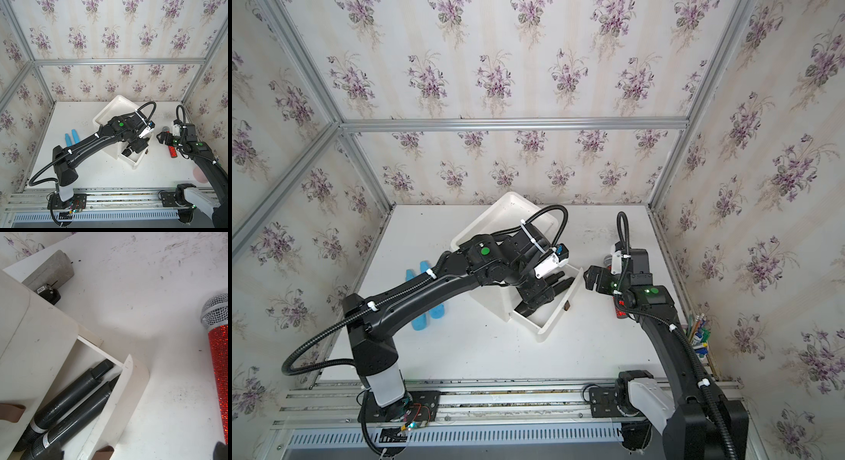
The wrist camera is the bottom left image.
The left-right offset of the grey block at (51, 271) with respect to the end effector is 20.7 cm left.
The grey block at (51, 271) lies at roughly 36.5 cm from the camera.
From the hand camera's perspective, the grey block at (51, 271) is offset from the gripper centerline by 11.5 cm up.
